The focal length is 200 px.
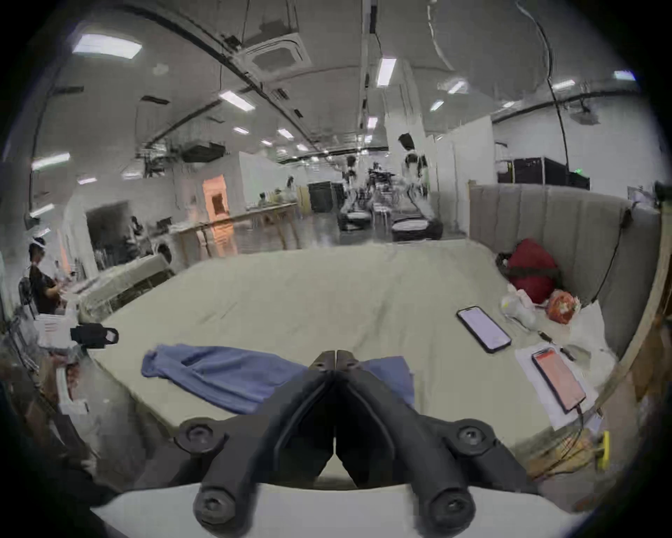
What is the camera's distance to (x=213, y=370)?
35.3cm

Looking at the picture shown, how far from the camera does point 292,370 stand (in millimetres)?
360

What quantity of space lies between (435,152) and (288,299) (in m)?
4.196

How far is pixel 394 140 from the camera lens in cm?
497.4

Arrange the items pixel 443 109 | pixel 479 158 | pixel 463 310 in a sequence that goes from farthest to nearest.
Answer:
pixel 443 109, pixel 479 158, pixel 463 310

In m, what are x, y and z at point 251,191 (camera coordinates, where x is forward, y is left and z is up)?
(6.857, 3.269, 3.006)

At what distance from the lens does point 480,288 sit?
0.552m

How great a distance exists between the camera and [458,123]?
605.6cm

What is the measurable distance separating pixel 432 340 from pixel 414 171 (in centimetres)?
237.2

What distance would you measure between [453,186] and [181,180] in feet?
29.156

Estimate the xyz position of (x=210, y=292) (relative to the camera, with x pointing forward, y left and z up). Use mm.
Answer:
(790, 575, -107)

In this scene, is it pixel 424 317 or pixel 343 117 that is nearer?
pixel 424 317

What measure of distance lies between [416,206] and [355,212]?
1644 mm

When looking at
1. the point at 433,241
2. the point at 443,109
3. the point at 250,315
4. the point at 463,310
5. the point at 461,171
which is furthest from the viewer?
the point at 443,109

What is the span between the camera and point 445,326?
433mm

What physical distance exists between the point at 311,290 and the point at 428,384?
502mm

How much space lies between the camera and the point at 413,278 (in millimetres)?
697

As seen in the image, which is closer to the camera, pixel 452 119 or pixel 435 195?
pixel 435 195

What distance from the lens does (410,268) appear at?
0.791m

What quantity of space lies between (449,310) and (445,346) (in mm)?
145

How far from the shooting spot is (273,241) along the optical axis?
4.361m

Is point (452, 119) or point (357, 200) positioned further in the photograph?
point (452, 119)

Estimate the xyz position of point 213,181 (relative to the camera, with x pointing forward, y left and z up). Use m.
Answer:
(6.414, 4.872, 3.491)
